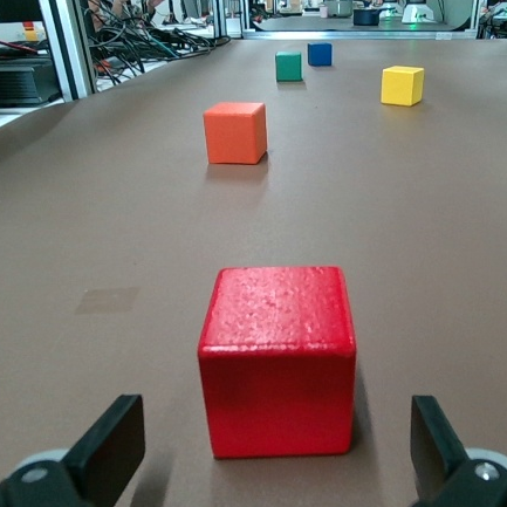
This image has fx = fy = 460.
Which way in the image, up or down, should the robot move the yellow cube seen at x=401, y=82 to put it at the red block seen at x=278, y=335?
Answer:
Down.
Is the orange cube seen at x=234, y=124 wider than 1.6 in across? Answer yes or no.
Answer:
Yes.
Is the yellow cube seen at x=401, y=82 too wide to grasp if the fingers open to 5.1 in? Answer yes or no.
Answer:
No.
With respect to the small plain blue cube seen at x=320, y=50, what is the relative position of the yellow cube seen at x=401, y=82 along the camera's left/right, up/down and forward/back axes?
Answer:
4.2 in to the right, 8.3 in down, 15.9 in back.
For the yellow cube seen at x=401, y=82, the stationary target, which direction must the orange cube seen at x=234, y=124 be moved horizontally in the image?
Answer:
Right.
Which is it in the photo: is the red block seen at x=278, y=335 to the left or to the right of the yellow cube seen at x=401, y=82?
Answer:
Left.
